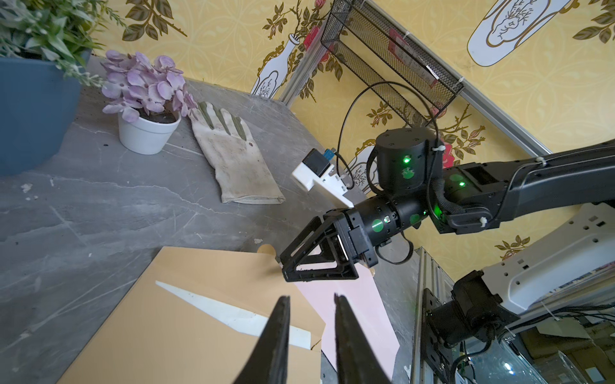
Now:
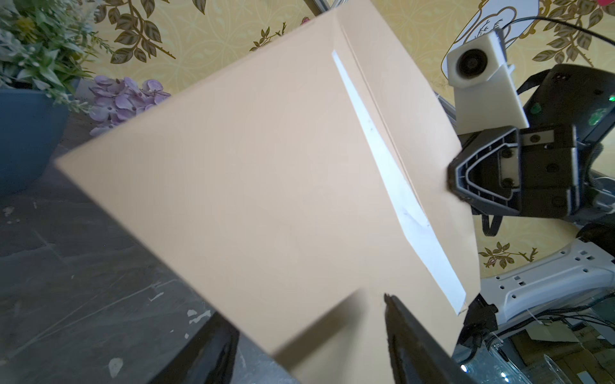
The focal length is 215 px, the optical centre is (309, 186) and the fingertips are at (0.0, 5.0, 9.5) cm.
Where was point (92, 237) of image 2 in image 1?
[108, 216]
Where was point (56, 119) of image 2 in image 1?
[68, 93]
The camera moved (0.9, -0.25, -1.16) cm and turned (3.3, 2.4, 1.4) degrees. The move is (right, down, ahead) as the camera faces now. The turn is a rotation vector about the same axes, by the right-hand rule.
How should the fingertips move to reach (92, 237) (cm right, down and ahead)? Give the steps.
In image 1: (108, 216)
Lens distortion: small
Without the rotation = (108, 216) rotated by (-3.3, -2.4, -1.4) degrees = (89, 236)
Disparity in x = 89 − 92 = -3 px, too small to triangulate
Depth ≈ 22.2 cm
Right of the camera ≈ -22.5 cm
Down from the camera ≈ 5.0 cm
Offset = (right, down, depth) − fingertips = (-22.5, 5.0, 22.2) − (0.0, 5.0, 9.5) = (-22.5, 0.0, 12.7) cm
If I closed now, would that point be between the fingertips? no
